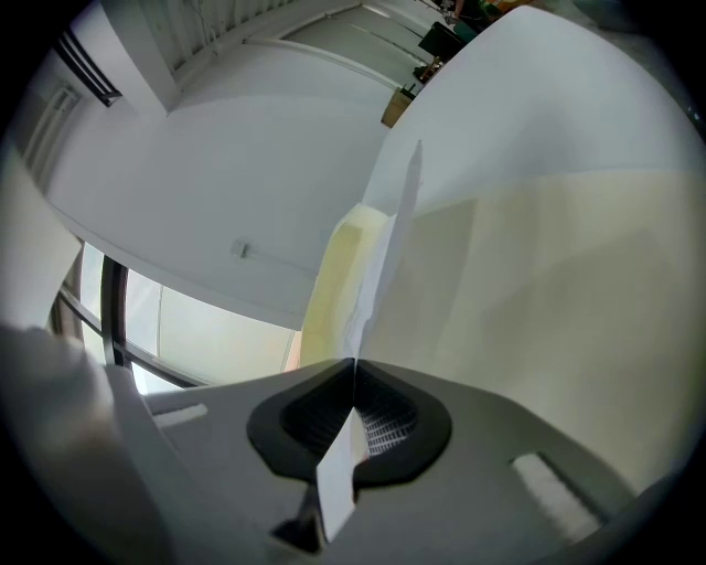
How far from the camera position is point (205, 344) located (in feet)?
3.501

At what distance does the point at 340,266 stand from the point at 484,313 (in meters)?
0.326

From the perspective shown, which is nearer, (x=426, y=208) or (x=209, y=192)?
(x=426, y=208)

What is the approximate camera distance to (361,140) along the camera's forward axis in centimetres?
100.5

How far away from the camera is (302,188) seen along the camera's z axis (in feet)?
3.040

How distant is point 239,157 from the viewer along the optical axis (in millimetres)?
770

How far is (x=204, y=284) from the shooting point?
2.577 feet

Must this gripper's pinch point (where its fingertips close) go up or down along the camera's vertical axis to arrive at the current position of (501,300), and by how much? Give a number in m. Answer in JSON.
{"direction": "up", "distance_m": 0.038}

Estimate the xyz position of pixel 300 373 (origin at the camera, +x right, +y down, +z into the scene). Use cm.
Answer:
(-2.8, 4.8, 7.6)

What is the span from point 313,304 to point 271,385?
35.1 cm

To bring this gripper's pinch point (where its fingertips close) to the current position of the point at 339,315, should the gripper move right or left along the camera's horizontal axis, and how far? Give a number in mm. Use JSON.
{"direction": "left", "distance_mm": 30}

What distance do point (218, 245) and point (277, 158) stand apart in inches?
25.20

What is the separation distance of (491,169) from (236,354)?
1.712m

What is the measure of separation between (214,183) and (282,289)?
0.790 metres

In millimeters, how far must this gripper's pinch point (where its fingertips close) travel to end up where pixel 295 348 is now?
1435

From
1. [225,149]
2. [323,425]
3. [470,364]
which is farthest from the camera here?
[225,149]

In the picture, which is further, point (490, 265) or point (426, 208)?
point (426, 208)

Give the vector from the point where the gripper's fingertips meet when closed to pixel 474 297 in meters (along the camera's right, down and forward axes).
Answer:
(0.104, -0.038, 0.012)

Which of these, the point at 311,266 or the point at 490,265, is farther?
the point at 311,266

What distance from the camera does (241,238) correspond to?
2.765 ft

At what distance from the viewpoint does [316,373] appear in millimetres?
78

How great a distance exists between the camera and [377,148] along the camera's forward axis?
105.0 centimetres

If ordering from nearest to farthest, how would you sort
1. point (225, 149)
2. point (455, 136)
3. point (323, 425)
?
1. point (323, 425)
2. point (455, 136)
3. point (225, 149)

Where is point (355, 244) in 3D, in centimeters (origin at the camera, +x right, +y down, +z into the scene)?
(0.1, -8.2, 38.3)

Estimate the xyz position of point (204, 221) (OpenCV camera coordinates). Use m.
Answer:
(-0.887, -0.343, 0.752)

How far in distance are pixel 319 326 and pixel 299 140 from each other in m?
1.162

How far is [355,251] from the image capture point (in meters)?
0.386
